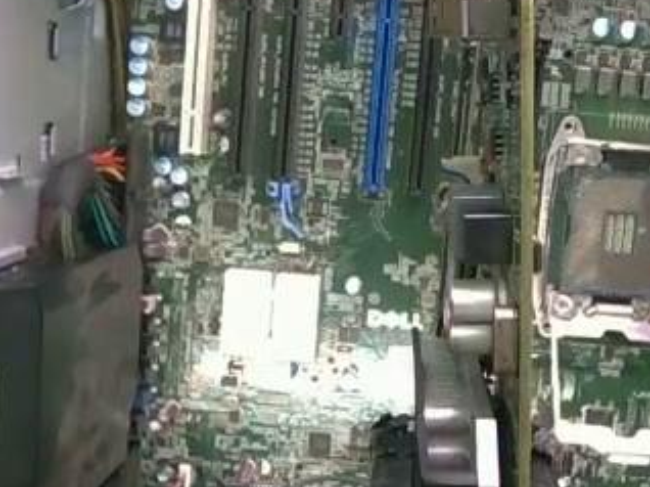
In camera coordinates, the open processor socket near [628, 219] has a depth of 36 centimeters.
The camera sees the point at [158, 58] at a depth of 37 centimeters.
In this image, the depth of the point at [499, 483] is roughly 12 centimeters.
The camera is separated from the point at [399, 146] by 37 centimeters.
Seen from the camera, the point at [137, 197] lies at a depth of 37 centimeters.
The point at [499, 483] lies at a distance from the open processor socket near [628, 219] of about 27 centimeters.
